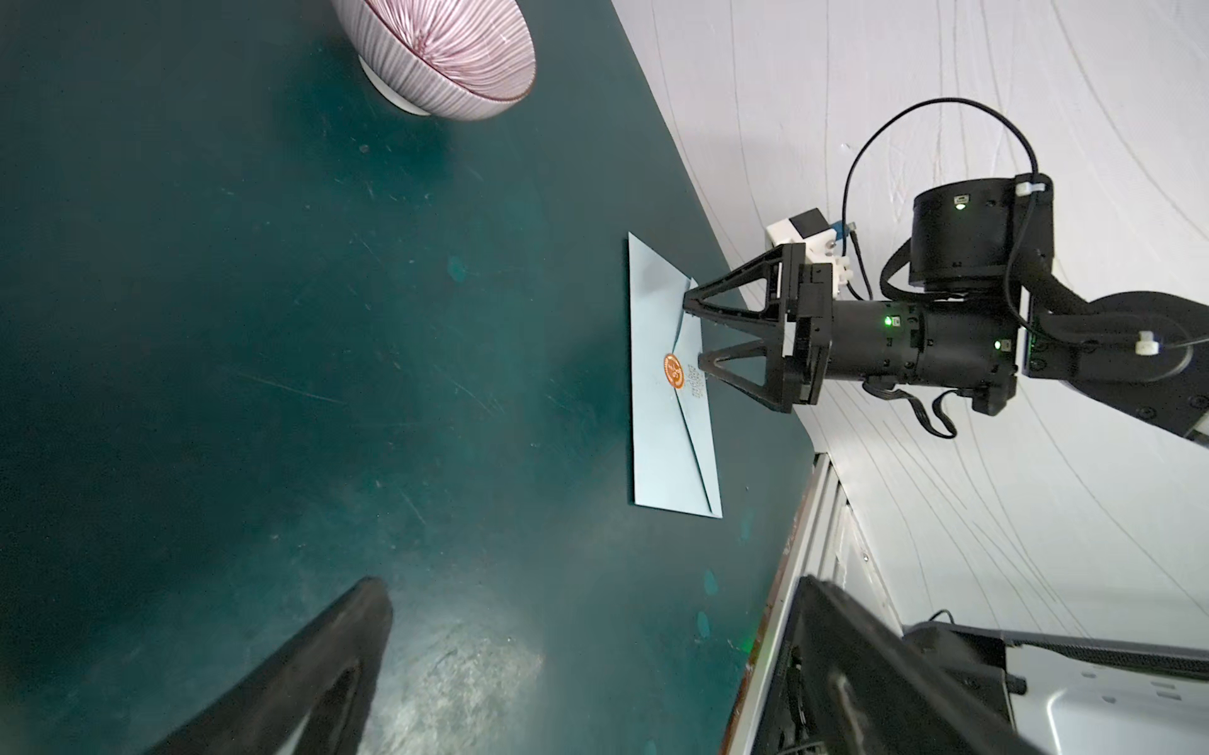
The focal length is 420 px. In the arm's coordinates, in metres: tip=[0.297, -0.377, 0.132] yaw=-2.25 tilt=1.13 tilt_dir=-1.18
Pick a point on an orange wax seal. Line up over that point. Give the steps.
Orange wax seal: pixel (674, 370)
Where the gripper would land: (391, 595)
Offset right in the picture: about 0.208 m
Offset up in the picture: about 0.160 m
Picture right, in the arm's axes = (cos(yaw), sin(yaw)) = (cos(-2.25), sin(-2.25)) = (-0.628, -0.778)
Picture up, in the arm's axes = (-sin(yaw), cos(yaw)) = (0.778, -0.628)
Move = offset right * picture right + offset up * picture up = 0.208 * (-0.628, -0.778) + 0.160 * (0.778, -0.628) = (-0.006, -0.262) m
Target = tip + move = (0.297, -0.377) + (-0.006, -0.262) = (0.291, -0.639) m
Length of the move = sqrt((-0.006)^2 + (-0.262)^2) = 0.262 m
Lined up before moving (within 0.02 m)? 0.262 >= 0.02, so no
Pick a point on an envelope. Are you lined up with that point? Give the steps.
Envelope: pixel (674, 431)
Where the gripper would land: (391, 595)
Offset right in the picture: about 0.201 m
Offset up in the picture: about 0.107 m
Picture right, in the arm's axes = (cos(yaw), sin(yaw)) = (cos(-2.25), sin(-2.25)) = (-0.628, -0.778)
Picture up, in the arm's axes = (-sin(yaw), cos(yaw)) = (0.778, -0.628)
Move = offset right * picture right + offset up * picture up = 0.201 * (-0.628, -0.778) + 0.107 * (0.778, -0.628) = (-0.043, -0.224) m
Target = tip + move = (0.297, -0.377) + (-0.043, -0.224) = (0.254, -0.601) m
Length of the move = sqrt((-0.043)^2 + (-0.224)^2) = 0.228 m
Lined up (within 0.02 m)? 0.228 >= 0.02, so no
